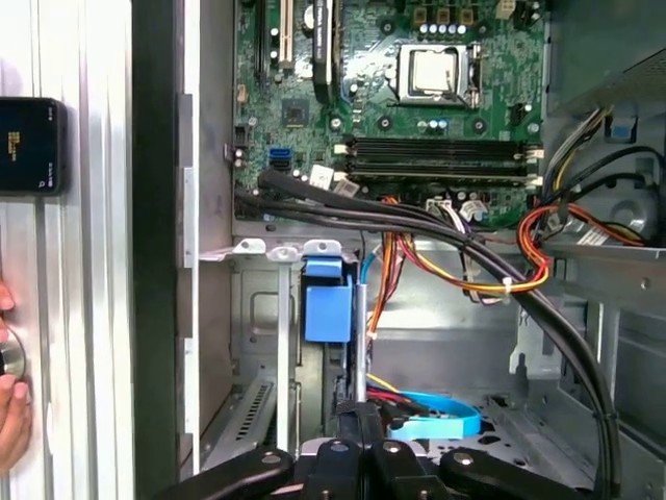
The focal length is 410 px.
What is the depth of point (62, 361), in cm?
35.7
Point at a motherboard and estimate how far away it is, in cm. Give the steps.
Pixel: (406, 99)
Endpoints: (235, 109), (540, 115)
Apparent span = sqrt((540 - 235)**2 + (115 - 109)**2) = 305 px
Physical span ~ 24.2 cm
Depth = focal length * physical span / apparent span = 410 * 24.2 / 305 = 32.5 cm
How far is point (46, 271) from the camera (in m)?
0.35
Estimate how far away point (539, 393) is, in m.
0.32
